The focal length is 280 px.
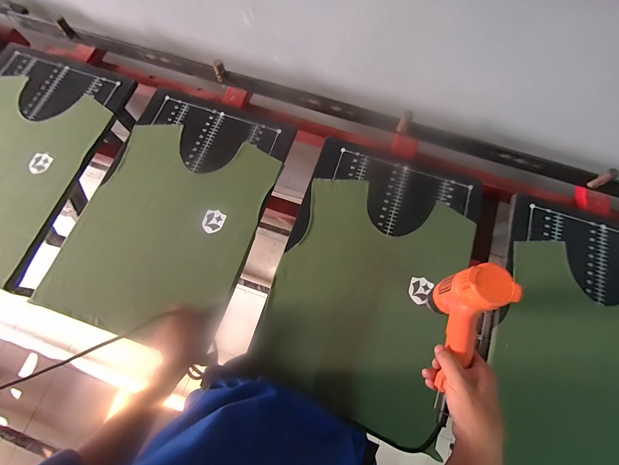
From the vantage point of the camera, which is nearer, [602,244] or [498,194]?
[602,244]

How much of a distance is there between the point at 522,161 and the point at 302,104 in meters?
0.559

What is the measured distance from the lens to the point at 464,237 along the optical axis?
2.083 ft

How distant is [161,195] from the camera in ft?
2.220

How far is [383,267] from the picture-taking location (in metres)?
0.629

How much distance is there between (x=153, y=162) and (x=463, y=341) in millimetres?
734

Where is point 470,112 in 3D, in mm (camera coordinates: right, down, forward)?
(408, -304, 713)

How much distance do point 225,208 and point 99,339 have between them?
4.105 ft

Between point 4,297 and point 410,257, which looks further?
point 4,297

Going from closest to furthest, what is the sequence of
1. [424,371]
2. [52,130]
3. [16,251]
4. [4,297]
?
[424,371], [16,251], [52,130], [4,297]

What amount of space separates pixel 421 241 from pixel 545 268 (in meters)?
0.274

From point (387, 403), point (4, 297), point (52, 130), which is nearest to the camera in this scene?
point (387, 403)

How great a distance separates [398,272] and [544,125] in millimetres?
502

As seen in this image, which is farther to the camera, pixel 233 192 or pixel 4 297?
pixel 4 297

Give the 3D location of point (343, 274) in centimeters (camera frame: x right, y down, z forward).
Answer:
(7.6, 9.4, 62.5)

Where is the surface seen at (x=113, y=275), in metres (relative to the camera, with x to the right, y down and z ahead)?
(-0.438, 0.096, 0.627)

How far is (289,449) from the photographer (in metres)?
0.339

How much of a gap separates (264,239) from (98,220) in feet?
2.744

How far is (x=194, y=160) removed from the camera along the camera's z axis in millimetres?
697

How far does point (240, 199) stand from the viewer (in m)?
0.672

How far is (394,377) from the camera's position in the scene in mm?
552

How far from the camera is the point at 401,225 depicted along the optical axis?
2.115 ft

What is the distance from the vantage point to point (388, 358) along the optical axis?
0.570 metres
